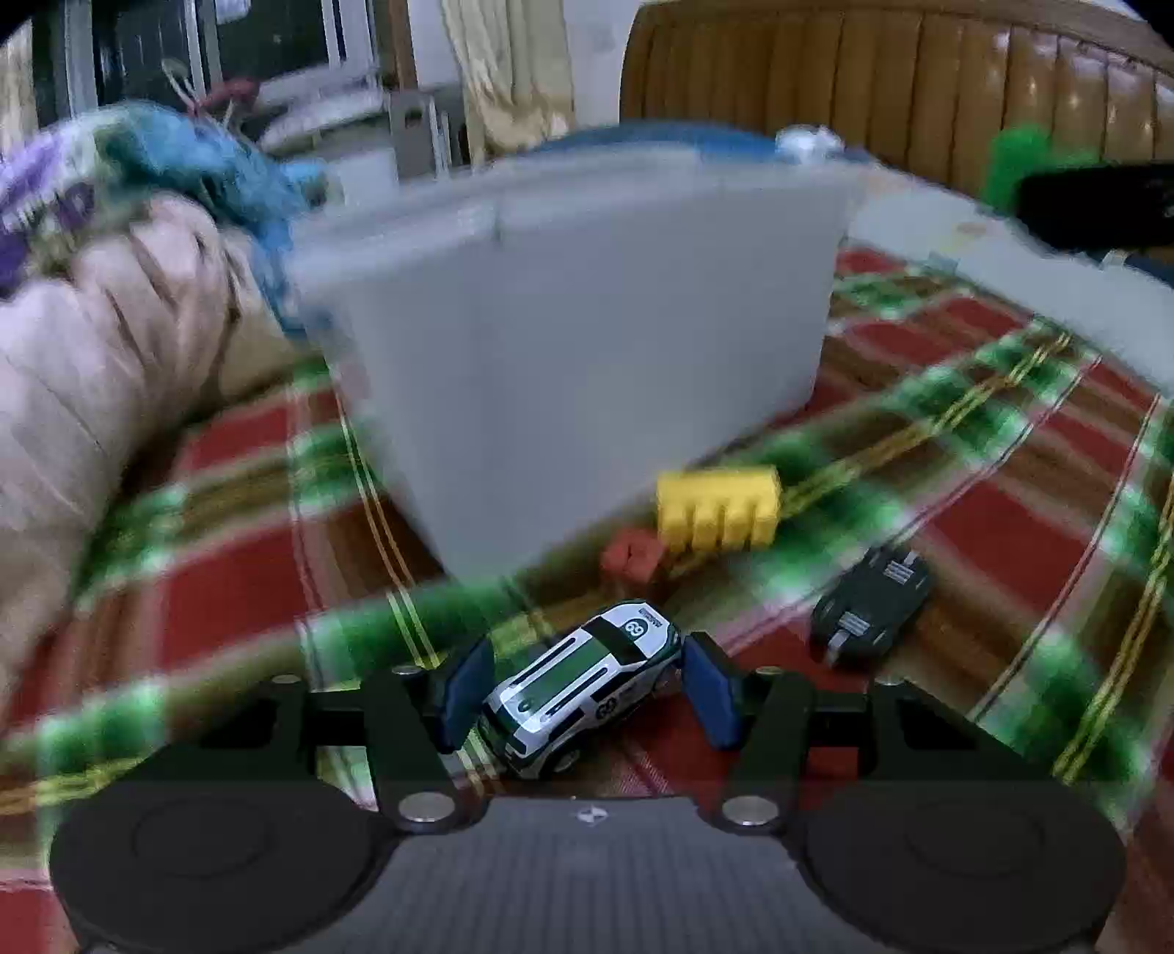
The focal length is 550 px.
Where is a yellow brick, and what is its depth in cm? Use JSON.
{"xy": [717, 511], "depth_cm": 21.0}
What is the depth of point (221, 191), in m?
0.341
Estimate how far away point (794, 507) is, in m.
0.234
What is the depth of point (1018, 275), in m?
0.433
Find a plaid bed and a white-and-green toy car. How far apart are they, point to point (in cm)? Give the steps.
Plaid bed: at (991, 529), depth ≈ 21.1 cm
White-and-green toy car: at (580, 690), depth ≈ 14.4 cm
Difference across the image ≈ 20.1 cm
Depth difference = 21.1 - 14.4 = 6.7 cm
Straight-line distance = sqrt(difference across the image^2 + depth difference^2) = sqrt(20.1^2 + 6.7^2) = 21.2 cm
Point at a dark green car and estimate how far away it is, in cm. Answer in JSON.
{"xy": [870, 607], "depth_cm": 17.3}
